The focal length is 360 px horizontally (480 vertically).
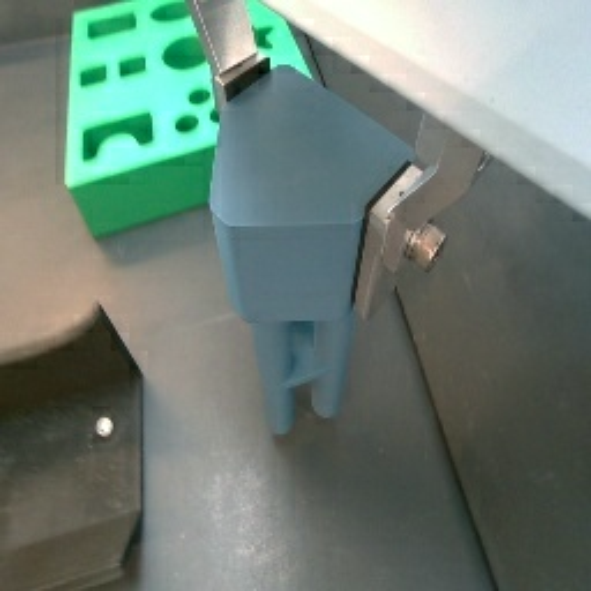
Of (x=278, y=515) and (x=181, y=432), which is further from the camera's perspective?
(x=181, y=432)

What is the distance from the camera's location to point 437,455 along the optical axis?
246 mm

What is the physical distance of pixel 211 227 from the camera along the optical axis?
1.109 ft

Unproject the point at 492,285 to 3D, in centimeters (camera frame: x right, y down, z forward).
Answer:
(13.6, -0.5, 23.8)

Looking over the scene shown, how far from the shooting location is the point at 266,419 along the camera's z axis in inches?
10.19

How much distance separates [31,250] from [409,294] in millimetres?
338

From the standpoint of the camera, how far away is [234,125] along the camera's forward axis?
0.472 ft

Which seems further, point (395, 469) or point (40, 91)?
point (40, 91)

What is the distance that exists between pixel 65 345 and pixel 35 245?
6.25 inches

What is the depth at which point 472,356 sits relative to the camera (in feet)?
0.79

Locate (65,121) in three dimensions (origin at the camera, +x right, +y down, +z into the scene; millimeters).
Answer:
(-257, -151, 411)

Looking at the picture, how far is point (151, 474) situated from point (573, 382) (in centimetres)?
26.1

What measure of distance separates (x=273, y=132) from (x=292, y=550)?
0.611 ft

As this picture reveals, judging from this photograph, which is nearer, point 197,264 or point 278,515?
point 278,515

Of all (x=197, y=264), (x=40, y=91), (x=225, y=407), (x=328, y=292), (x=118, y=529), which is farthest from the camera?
(x=40, y=91)

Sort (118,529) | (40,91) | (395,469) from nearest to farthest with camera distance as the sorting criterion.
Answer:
(118,529)
(395,469)
(40,91)

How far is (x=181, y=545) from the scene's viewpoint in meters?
0.23

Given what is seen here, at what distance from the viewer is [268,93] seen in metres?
0.15

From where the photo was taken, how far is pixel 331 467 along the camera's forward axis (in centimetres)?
24.4

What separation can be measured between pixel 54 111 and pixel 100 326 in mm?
313

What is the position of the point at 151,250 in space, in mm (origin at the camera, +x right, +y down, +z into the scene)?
(-125, -31, 327)

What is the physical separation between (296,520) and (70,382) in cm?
16.9

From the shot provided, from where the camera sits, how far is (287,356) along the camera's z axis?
18.8 centimetres
